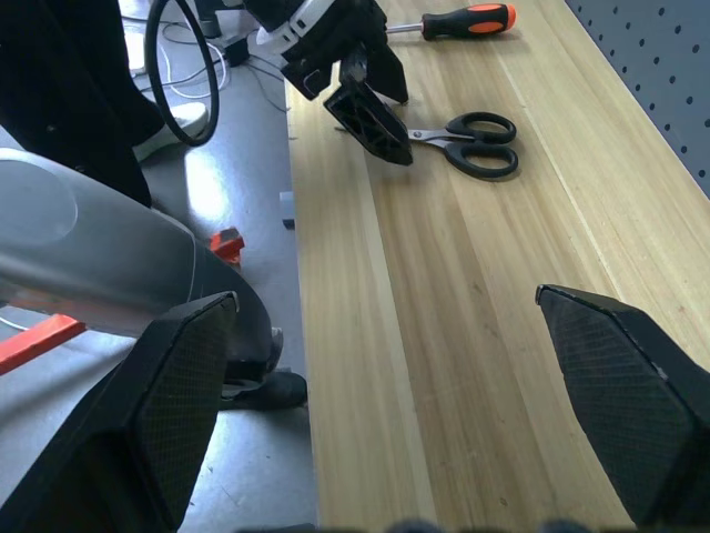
Prompt: what depth is the point at <641, 291> at
Response: 0.261 meters

Prompt: Of the point at <628, 331> and the point at <493, 373>, which lies nearer to the camera?
Response: the point at <628, 331>

Prompt: need distance the point at <435, 221> to the point at <493, 373>
Response: 0.105 meters

Prompt: When you look at this picture and think about how far things are from the camera, which would you say is nearer, the point at <188, 498> or the point at <435, 221>?
Response: the point at <188, 498>

Prompt: Which is nearest the camera out of the point at <346, 444> and the point at <598, 31>?
Response: the point at <346, 444>

